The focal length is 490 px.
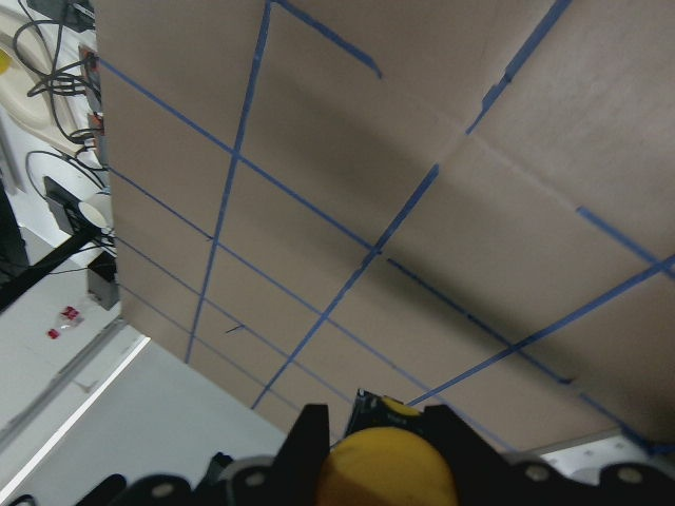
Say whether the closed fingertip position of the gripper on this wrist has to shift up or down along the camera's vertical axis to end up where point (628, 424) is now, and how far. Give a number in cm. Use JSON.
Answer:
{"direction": "down", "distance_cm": 18.4}

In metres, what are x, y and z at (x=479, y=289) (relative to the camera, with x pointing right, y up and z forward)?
(0.184, -0.048, 0.645)

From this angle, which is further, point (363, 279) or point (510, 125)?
point (363, 279)

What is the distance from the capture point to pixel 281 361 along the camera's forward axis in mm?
1123

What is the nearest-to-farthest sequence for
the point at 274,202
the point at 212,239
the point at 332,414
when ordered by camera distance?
the point at 274,202, the point at 212,239, the point at 332,414

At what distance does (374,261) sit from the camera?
0.71 m

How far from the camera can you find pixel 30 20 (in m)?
0.88

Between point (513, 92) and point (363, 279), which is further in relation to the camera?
point (363, 279)

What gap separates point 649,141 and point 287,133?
0.39m

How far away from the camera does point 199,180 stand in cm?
78.2

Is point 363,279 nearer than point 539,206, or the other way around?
point 539,206

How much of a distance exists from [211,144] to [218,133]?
0.108 feet

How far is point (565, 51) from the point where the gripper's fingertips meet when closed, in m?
0.37

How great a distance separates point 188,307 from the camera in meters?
1.17

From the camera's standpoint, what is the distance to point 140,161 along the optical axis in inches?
32.52

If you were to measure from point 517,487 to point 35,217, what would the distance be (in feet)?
5.44

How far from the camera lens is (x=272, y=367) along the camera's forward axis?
117.3 centimetres

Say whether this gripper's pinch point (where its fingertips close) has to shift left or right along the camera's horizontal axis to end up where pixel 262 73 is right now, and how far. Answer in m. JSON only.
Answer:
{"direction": "left", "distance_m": 0.102}

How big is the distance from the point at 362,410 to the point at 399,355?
708 mm

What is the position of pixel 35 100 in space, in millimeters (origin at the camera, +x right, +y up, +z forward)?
(-633, 318, 1016)

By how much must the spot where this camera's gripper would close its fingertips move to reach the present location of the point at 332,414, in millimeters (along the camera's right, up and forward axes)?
(-29, -337, 1037)

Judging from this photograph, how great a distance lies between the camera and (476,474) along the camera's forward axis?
0.370 feet

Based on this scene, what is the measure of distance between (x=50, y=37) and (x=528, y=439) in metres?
1.12

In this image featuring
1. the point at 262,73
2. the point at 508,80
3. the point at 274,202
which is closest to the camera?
the point at 508,80

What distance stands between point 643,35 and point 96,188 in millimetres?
1109

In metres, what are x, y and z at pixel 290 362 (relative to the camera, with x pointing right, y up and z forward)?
(-0.110, -0.245, 1.103)

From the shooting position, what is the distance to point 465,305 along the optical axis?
68.0 cm
